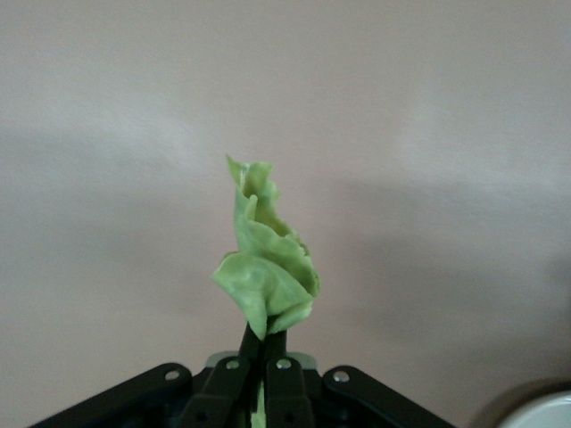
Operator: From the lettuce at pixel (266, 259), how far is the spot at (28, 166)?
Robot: Around 0.316 m, point to point.
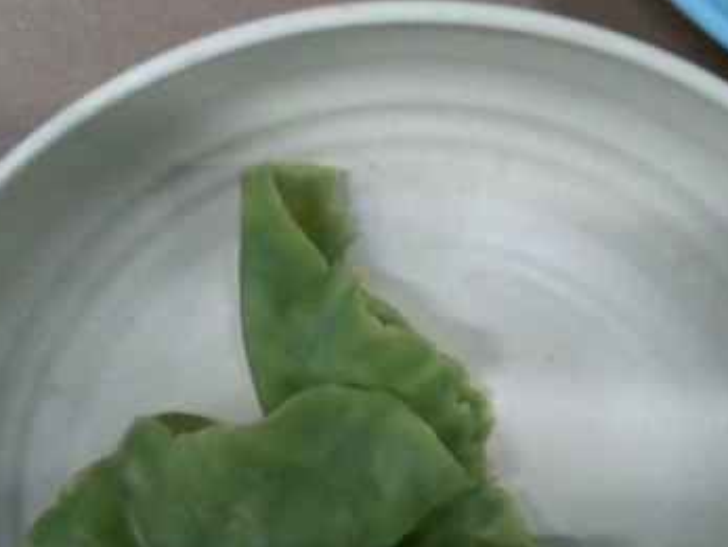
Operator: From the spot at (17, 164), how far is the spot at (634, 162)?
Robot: Around 0.098 m, point to point.
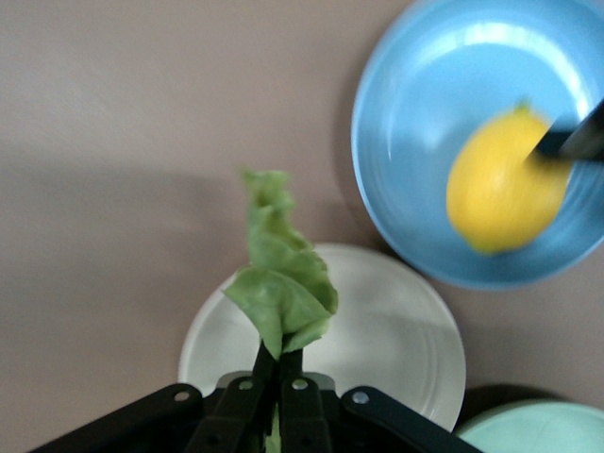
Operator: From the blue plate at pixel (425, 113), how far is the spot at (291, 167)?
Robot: Around 0.099 m, point to point.
